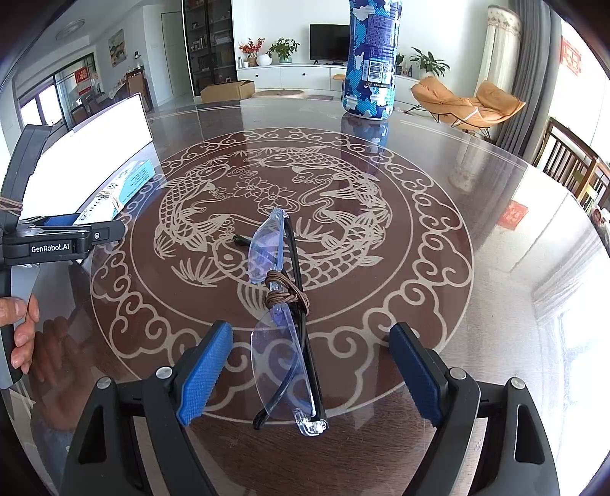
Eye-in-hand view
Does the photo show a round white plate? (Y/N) N.
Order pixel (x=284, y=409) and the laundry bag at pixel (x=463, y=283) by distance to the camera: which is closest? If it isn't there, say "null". null
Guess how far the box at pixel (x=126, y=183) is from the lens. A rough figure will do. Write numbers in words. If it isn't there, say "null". Nineteen centimetres.
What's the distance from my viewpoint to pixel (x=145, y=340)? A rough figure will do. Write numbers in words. Eleven centimetres.
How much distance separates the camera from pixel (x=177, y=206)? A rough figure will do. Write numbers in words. Nineteen centimetres.
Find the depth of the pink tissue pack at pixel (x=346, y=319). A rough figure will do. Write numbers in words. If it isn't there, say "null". null
